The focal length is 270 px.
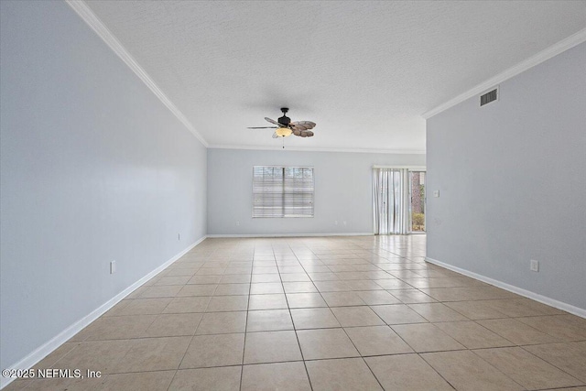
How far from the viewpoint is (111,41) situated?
8.55 feet

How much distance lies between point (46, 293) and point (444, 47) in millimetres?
4057

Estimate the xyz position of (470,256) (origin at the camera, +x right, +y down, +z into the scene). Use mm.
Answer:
(2549, 883, 3842)

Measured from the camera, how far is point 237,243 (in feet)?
22.3

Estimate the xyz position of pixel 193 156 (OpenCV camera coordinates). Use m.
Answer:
(-2.31, -0.91, 6.20)

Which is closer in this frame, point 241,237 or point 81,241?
point 81,241

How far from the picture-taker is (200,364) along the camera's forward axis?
1.74 m

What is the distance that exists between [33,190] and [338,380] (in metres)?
2.26

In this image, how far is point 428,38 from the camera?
8.63ft

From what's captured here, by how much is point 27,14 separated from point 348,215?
7.70 m

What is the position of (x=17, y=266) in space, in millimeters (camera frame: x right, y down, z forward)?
(-1668, 427, 1619)

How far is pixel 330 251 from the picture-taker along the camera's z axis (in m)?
5.72

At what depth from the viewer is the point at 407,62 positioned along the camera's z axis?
3.10 metres

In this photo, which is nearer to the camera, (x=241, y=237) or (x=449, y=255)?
(x=449, y=255)

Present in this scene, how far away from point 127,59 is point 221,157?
16.1 ft

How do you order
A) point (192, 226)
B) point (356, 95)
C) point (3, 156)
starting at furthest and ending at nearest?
point (192, 226)
point (356, 95)
point (3, 156)

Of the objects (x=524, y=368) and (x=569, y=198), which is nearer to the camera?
(x=524, y=368)

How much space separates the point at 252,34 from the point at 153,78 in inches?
66.5

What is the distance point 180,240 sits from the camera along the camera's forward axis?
5.14 meters

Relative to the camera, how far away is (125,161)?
2.99m

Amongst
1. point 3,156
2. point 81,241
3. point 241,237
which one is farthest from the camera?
point 241,237

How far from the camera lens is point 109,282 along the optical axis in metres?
2.65

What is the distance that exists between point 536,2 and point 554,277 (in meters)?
2.57
